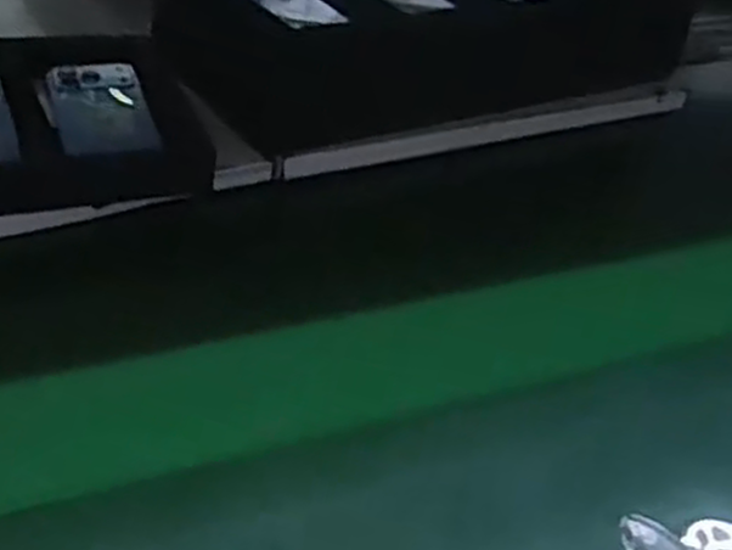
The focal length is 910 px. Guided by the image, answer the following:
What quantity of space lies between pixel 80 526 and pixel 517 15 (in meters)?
0.656

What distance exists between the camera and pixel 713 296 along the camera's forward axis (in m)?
0.747

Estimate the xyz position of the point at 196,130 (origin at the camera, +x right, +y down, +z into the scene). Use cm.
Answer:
(-13.1, -11.0, 68.9)

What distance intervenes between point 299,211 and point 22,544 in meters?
0.441

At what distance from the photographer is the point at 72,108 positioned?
2.356 ft

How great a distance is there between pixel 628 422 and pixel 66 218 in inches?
16.18

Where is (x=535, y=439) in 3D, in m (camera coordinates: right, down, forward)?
(0.096, 0.097, 0.545)

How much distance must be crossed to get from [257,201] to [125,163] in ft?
0.442

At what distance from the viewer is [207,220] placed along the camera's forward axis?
2.529 feet

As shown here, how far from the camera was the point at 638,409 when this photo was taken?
0.574 m

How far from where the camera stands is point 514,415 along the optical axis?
1.836ft

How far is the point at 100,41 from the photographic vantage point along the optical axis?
0.795 metres

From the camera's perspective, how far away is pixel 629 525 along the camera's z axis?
0.356m

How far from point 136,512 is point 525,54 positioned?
2.086 feet

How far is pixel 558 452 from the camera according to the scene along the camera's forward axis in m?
0.538

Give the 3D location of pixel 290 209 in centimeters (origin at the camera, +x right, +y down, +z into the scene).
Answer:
(-7.0, -5.6, 80.1)

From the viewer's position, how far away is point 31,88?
2.411 feet
